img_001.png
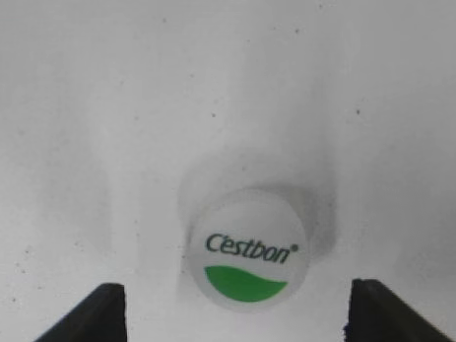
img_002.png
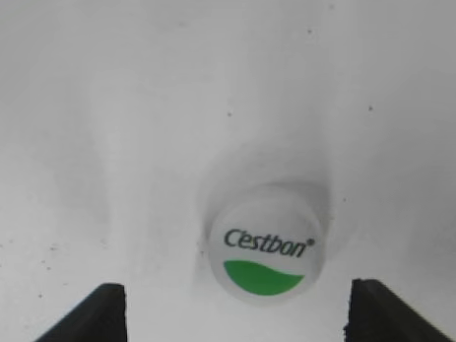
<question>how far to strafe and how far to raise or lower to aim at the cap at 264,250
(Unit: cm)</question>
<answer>0.6 centimetres right, 1.8 centimetres up</answer>
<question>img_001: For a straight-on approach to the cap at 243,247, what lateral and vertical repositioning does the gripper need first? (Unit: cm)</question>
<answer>0.1 centimetres right, 2.0 centimetres up</answer>
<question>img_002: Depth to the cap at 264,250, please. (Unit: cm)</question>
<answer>11.7 centimetres</answer>
